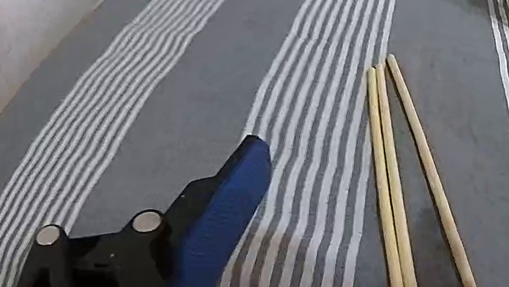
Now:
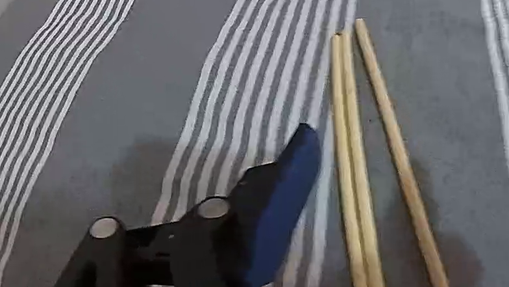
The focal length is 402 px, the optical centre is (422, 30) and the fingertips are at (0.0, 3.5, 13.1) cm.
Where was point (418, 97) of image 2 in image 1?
[442, 115]
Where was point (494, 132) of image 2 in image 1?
[507, 143]
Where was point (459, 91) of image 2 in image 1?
[477, 111]
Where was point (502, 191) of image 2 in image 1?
out of view
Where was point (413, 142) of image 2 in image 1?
[439, 150]
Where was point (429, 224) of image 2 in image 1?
[452, 215]
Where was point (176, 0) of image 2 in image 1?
[230, 39]
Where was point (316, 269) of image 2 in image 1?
[355, 249]
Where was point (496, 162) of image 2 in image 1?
out of view
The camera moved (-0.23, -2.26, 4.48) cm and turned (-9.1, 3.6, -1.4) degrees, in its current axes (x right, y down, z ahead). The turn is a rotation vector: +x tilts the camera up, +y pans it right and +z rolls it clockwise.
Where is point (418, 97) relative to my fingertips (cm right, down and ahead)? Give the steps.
In image 1: (442, 115)
Lens distortion: small
Without the rotation = (442, 115) rotated by (9.1, -3.6, 1.4) degrees = (415, 50)
Parallax in y = 50 - 97 = -47 px
Pixels from centre = 50 - 30 = 20 px
Depth = (focal length * move down - pixels from centre * move ahead) / parallax = (402 * (-2.26) - 20 * 4.48) / (-47) = (-908.52 - 89.6) / (-47) = -998.12 / (-47) = 21.2 cm
Right of the camera = (x - centre x) * depth / focal length = (418 - 422) * 21.2 / 402 = -0.2 cm
Down from the camera = (y - centre y) * depth / focal length = (97 - 30) * 21.2 / 402 = 3.5 cm
Offset = (right, down, depth) - fingertips = (-0.2, 3.5, 21.2) - (0.0, 3.5, 13.1) = (-0.2, 0.0, 8.1) cm
Between the fingers? no
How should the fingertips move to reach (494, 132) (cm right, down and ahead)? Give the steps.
In image 1: (507, 143)
Lens distortion: small
Without the rotation = (507, 143) rotated by (9.1, -3.6, 1.4) degrees = (477, 77)
Parallax in y = 77 - 132 = -55 px
Pixels from centre = 77 - 30 = 47 px
Depth = (focal length * move down - pixels from centre * move ahead) / parallax = (402 * (-2.26) - 47 * 4.48) / (-55) = (-908.52 - 210.56) / (-55) = -1119.08 / (-55) = 20.3 cm
Right of the camera ~ 3.8 cm
Down from the camera ~ 5.3 cm
Offset = (right, down, depth) - fingertips = (3.8, 5.3, 20.3) - (0.0, 3.5, 13.1) = (3.8, 1.8, 7.2) cm
Between the fingers? no
